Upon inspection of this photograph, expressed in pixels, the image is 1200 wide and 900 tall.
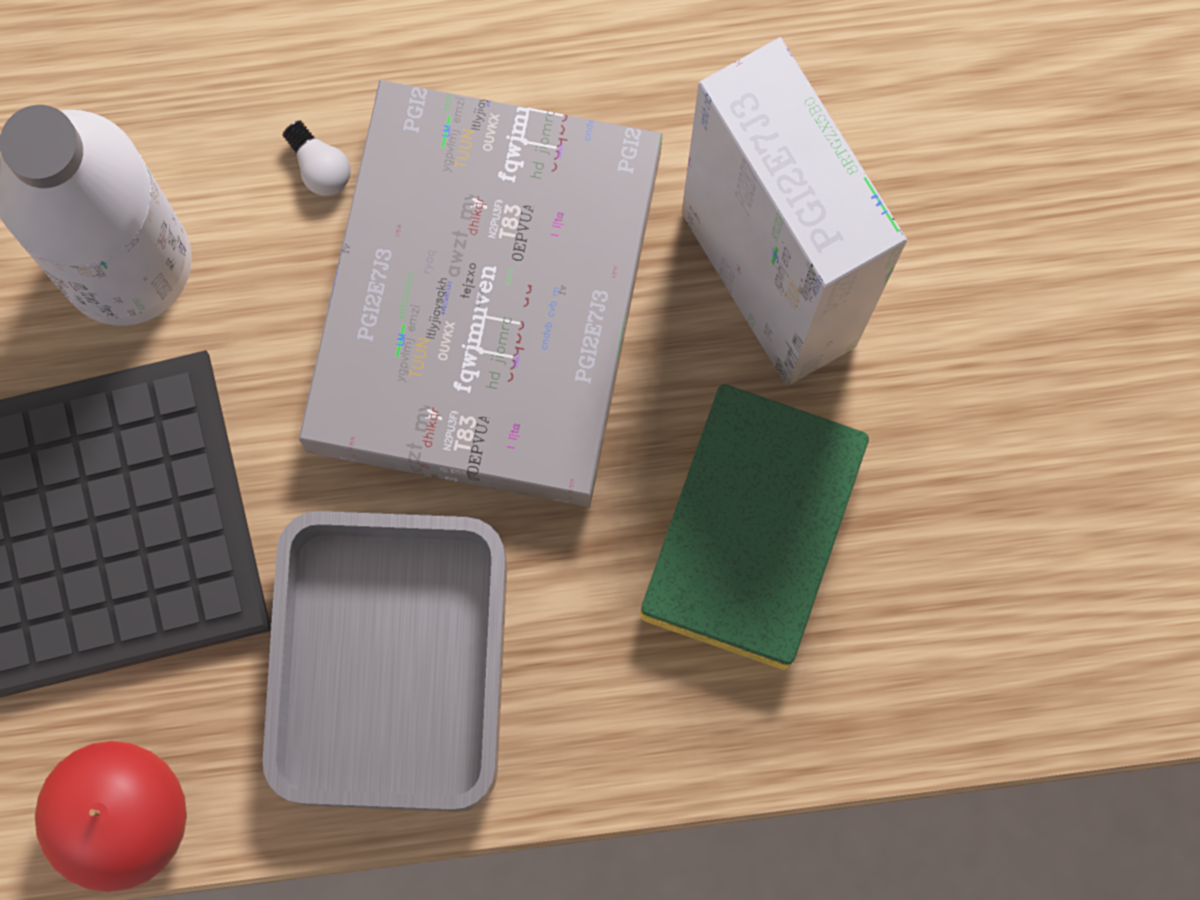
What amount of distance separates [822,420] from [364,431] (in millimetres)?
202

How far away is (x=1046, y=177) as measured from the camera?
1104mm

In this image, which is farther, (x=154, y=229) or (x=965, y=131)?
(x=965, y=131)

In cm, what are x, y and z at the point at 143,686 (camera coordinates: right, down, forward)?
(-20.3, 10.5, 105.8)

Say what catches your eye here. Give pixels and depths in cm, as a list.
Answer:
- bulb [317, 160]: 108.1 cm
- box [786, 212]: 91.3 cm

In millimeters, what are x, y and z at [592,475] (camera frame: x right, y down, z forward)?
(-3, 11, 1043)

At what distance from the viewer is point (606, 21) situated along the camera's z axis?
1117mm

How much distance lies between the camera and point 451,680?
105.6cm

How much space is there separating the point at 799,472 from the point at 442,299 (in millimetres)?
176

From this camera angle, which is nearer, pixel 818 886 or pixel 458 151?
pixel 458 151

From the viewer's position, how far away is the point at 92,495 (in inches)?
41.61

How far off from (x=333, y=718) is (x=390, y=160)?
25.0cm

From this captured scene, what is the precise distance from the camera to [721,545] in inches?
41.06

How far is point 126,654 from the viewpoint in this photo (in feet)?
3.435

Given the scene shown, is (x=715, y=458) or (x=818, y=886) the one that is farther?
(x=818, y=886)

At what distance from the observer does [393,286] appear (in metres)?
1.059

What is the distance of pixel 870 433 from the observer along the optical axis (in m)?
1.081

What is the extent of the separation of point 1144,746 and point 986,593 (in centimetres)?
9.6
